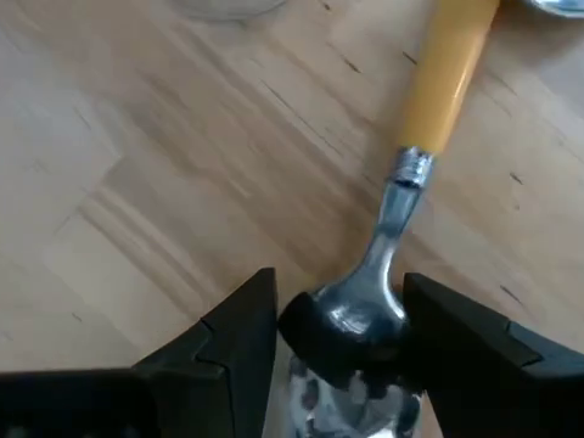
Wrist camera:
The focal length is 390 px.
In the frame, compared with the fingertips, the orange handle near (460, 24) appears higher.
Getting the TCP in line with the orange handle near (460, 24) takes 3 centimeters right and 7 centimeters up.
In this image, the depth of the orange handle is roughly 11 centimeters.
